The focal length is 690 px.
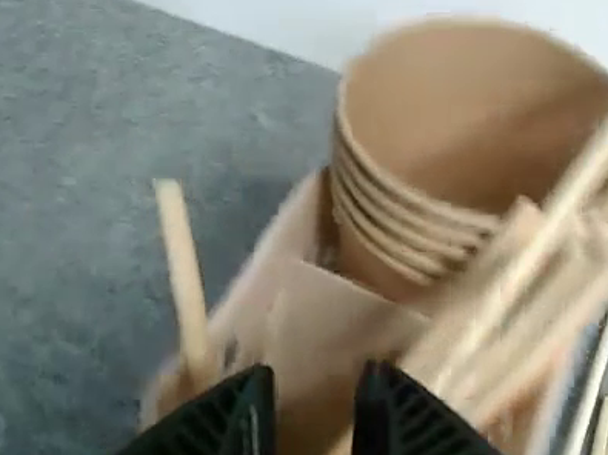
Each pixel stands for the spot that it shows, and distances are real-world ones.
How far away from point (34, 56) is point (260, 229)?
0.638 feet

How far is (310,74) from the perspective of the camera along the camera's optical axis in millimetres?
452

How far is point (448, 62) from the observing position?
18.9 cm

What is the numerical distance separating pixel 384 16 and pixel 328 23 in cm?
4.0

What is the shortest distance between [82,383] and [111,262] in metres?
0.065

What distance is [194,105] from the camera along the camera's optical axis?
421 millimetres

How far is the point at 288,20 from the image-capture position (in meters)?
0.477

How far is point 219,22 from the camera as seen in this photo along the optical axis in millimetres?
502

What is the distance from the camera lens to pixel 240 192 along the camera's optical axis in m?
0.376

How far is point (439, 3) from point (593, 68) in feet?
0.885

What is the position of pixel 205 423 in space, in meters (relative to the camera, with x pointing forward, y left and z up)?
(0.105, 0.015, -0.030)

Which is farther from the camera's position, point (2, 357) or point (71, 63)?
point (71, 63)

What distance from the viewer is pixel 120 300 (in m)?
0.321

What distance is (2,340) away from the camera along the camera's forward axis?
0.302 meters

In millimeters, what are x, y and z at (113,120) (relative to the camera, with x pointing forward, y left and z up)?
(404, 109, 61)

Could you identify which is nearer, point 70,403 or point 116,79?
point 70,403

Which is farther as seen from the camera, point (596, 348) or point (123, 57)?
point (123, 57)

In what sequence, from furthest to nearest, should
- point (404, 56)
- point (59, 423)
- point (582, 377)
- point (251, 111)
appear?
point (251, 111), point (582, 377), point (59, 423), point (404, 56)

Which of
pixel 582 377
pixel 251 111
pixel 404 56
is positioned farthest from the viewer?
pixel 251 111

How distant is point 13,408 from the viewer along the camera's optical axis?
282mm

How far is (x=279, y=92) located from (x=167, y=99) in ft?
0.225

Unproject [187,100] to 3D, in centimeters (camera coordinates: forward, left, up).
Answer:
(42.3, 7.0, 7.6)

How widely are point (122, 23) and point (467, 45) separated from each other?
337 mm
